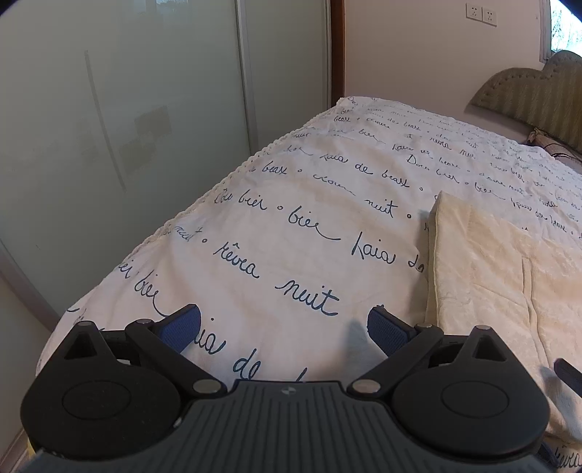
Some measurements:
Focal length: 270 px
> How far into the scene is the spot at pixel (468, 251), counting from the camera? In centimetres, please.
19 cm
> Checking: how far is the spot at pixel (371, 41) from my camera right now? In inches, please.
45 in
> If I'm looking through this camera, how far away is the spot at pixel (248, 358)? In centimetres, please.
15 cm
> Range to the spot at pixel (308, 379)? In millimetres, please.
144 mm
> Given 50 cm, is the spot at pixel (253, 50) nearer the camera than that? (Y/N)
N
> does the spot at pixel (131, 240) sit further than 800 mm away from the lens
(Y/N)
N
